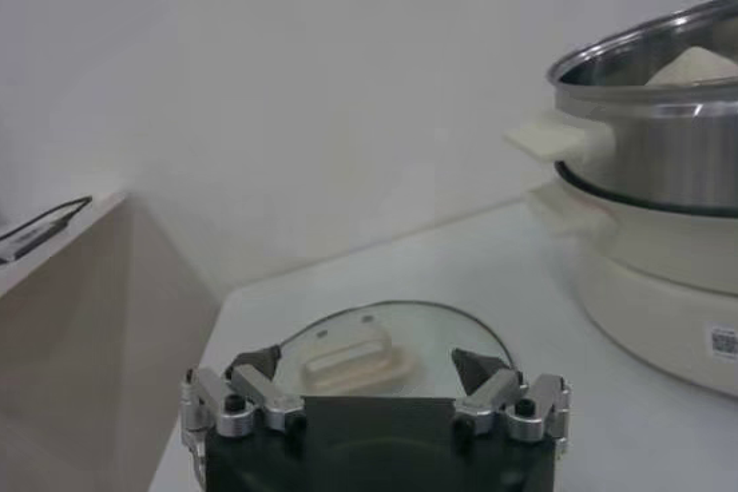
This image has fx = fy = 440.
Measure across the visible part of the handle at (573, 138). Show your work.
Physical size ≈ 7.7 cm
Opposite edges: (507, 132), (614, 142)
Apparent size = √((614 - 507)² + (142 - 132)²) = 107 px
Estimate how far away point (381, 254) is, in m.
0.639
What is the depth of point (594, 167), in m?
0.298
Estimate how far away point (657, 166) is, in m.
0.255
